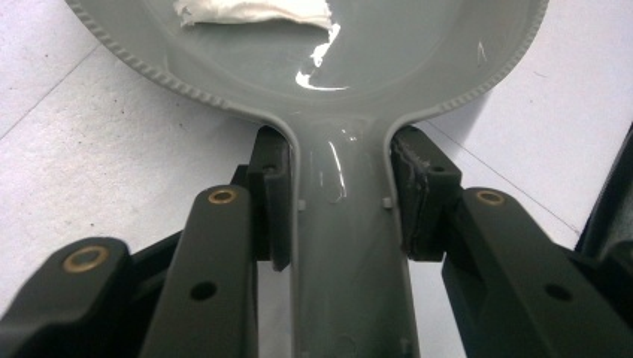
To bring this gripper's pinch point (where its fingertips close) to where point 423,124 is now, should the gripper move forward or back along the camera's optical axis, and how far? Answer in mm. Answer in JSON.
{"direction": "forward", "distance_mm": 23}

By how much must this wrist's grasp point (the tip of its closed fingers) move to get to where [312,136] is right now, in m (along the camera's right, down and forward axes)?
(-0.006, -0.008, -0.011)

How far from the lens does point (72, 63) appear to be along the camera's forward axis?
0.116 metres

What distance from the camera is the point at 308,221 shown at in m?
0.086

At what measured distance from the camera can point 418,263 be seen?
0.121m

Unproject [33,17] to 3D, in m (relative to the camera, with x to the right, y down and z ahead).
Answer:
(-0.102, -0.059, 0.117)

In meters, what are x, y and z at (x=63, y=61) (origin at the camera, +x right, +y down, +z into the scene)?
(-0.091, -0.042, 0.116)

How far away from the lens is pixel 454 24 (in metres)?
0.127

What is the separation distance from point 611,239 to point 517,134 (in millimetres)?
139

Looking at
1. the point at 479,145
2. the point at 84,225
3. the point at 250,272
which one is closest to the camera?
the point at 250,272

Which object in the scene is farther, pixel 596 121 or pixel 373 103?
pixel 596 121

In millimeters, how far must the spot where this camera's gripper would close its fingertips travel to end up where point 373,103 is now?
25

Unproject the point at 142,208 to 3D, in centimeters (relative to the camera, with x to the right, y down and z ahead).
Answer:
(-6.0, 1.0, 11.1)

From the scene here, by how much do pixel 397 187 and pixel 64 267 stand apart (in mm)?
73

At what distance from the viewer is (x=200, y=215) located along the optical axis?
2.59 inches

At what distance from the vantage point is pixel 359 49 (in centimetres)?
12.3

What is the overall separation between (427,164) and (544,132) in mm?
100

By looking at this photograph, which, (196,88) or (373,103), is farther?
(373,103)

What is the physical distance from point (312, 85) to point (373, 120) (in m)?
0.029

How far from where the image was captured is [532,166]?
13.7cm

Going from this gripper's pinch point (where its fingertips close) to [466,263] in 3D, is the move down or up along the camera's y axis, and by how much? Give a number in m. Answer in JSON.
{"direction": "down", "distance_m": 0.022}

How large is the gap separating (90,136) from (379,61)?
108 millimetres

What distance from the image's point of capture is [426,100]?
0.328ft

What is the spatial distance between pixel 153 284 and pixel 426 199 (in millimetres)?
60

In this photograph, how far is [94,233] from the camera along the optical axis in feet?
0.351

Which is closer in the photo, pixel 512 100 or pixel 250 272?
pixel 250 272

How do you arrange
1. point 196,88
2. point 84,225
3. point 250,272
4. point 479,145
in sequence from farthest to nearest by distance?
point 479,145
point 84,225
point 196,88
point 250,272
